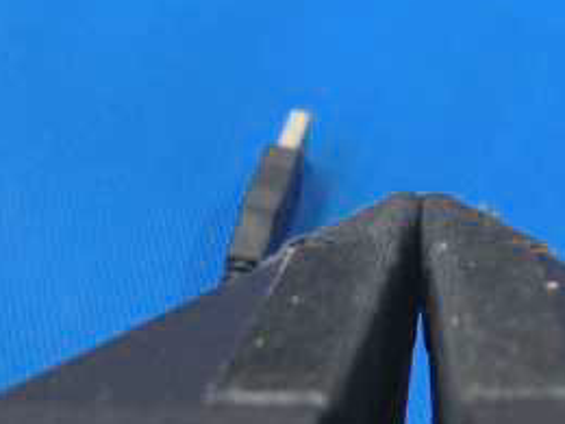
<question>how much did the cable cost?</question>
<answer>can't tell the price from the photo.</answer>
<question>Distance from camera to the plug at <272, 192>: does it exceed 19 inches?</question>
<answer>No</answer>
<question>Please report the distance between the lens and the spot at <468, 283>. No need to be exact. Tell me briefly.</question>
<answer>From the lens, the spot at <468, 283> is about 4 inches away.</answer>
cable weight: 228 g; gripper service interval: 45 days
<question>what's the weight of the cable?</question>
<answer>228 g</answer>
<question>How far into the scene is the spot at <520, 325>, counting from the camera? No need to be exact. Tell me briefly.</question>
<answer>From where the picture was taken, the spot at <520, 325> is about 4 inches away.</answer>
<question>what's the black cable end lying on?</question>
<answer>a blue surface</answer>
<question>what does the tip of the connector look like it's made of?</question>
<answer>shiny metal</answer>
